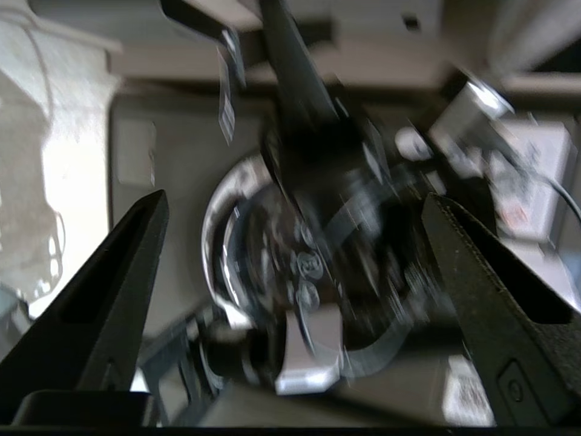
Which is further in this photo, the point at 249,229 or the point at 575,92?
the point at 249,229

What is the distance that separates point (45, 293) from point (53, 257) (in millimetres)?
86

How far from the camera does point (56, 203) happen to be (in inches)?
34.90

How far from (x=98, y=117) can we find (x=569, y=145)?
99.0cm

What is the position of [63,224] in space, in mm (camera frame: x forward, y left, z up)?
(910, 545, -16)

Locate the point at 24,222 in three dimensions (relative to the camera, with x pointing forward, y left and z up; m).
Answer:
(0.809, 0.574, -0.009)

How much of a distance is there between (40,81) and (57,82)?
0.043 metres

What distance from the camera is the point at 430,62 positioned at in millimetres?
666

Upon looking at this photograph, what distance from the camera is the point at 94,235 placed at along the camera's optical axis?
1.006 m

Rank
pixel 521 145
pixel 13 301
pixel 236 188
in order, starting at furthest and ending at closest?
pixel 236 188, pixel 521 145, pixel 13 301

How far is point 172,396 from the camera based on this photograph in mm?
521

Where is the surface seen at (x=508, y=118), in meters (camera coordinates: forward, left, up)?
(0.668, -0.355, 0.162)

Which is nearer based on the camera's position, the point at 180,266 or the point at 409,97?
the point at 409,97

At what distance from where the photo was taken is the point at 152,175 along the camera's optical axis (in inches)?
35.83

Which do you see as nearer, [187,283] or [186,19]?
[186,19]

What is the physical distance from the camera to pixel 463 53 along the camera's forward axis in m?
0.650

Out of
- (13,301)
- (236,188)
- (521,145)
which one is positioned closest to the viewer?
(13,301)

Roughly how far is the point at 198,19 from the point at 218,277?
0.536 m

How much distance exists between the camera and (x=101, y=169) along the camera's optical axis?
1.012 metres

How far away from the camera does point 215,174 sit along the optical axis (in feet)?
2.830

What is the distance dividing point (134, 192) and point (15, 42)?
0.386 metres

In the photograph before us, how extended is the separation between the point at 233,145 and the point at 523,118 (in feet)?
1.730

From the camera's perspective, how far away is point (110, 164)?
3.119 ft
